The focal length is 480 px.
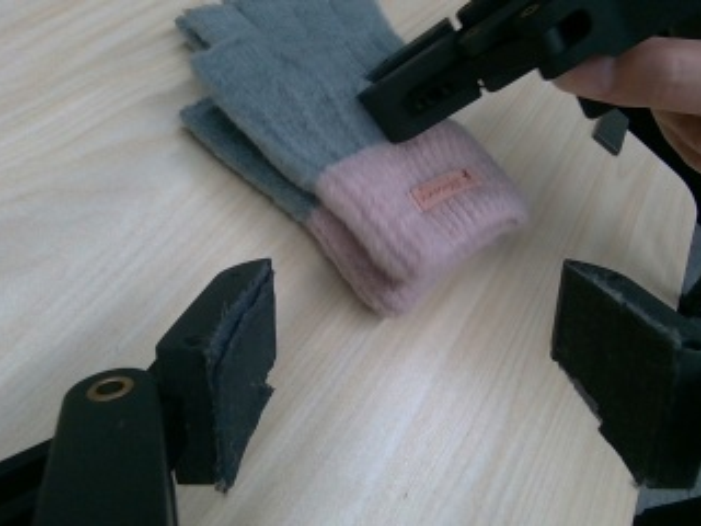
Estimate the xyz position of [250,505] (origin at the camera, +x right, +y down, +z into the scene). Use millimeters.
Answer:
(-30, 74, 146)

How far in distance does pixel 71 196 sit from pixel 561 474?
21.3cm

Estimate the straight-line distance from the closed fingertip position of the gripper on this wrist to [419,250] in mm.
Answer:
58

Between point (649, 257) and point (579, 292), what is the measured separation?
0.734ft

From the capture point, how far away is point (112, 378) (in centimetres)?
7.0

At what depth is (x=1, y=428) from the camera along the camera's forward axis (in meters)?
0.133

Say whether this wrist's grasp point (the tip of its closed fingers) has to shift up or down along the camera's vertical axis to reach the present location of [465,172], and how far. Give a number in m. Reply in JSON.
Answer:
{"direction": "up", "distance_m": 0.044}

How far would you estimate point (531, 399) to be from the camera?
19.9 centimetres

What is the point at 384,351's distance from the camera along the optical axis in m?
0.183

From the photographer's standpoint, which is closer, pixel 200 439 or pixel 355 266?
pixel 200 439

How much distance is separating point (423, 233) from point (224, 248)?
7.3cm

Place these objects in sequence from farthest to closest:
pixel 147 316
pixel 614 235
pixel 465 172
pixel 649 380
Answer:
pixel 614 235
pixel 465 172
pixel 147 316
pixel 649 380

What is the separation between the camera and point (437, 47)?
155mm

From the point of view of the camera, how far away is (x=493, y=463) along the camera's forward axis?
18.0 centimetres

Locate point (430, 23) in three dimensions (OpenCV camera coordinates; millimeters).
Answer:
(48, -144, 283)

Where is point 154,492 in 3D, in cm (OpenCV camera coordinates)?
(-2.0, 2.4, 5.0)

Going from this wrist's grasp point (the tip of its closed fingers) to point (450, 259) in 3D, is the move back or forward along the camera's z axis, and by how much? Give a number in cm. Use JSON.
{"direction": "forward", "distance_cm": 6.2}

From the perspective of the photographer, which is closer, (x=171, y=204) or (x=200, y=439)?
(x=200, y=439)

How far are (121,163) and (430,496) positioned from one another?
16.4 cm

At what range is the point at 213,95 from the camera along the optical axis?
18.3 cm

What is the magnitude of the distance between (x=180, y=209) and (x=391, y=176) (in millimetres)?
79

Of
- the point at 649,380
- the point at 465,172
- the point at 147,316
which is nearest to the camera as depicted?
the point at 649,380

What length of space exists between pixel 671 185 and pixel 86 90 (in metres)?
0.346

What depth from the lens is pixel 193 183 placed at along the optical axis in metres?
0.185

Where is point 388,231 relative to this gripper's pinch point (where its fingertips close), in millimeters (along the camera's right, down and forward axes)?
(-2, -19, 57)

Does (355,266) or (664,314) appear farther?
(355,266)

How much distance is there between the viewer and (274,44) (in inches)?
8.40
